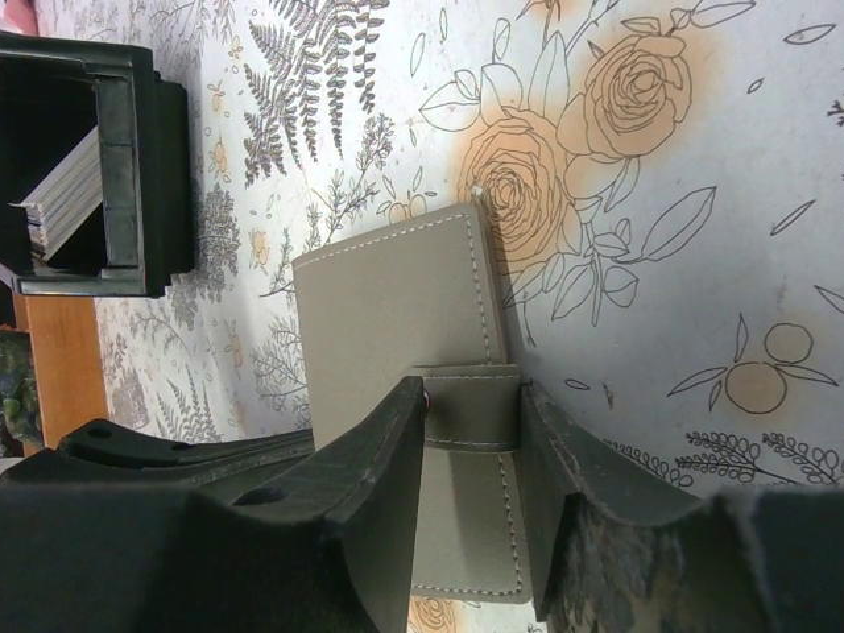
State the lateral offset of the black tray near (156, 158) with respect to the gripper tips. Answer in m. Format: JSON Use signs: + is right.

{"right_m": -0.160}

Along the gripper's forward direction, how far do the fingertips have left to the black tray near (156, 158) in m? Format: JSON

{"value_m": 0.163}

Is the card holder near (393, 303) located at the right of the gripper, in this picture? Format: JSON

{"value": false}

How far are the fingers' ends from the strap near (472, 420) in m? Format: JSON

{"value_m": 0.008}

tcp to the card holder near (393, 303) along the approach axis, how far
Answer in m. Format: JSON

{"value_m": 0.031}

